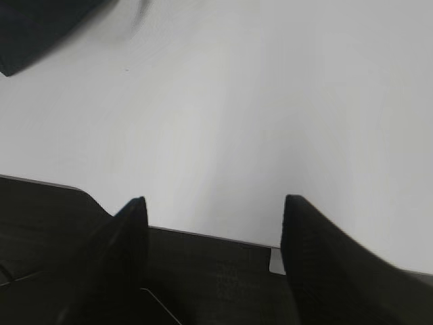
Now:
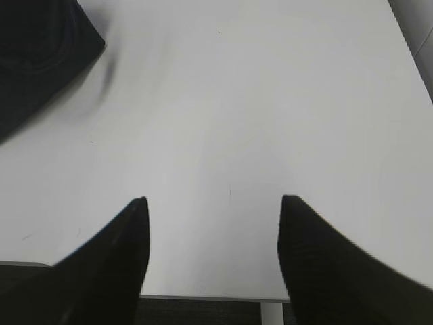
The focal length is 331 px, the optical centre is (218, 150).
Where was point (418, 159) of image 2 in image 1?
out of view
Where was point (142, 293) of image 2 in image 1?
[161, 224]
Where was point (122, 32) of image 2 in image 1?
out of view
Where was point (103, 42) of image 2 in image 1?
out of view
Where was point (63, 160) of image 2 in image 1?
[95, 85]
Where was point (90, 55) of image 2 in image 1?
out of view
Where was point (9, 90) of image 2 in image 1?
[44, 5]
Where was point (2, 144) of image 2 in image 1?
[36, 61]
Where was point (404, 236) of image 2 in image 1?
out of view
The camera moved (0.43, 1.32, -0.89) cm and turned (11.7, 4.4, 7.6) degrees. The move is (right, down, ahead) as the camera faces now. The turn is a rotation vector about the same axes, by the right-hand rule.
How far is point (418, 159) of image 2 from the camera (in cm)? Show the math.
Same point in image 1: out of view, so can't triangulate
Estimated depth ~ 40.0 cm
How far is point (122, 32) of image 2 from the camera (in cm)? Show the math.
Same point in image 1: out of view, so can't triangulate
Estimated depth ~ 50.7 cm
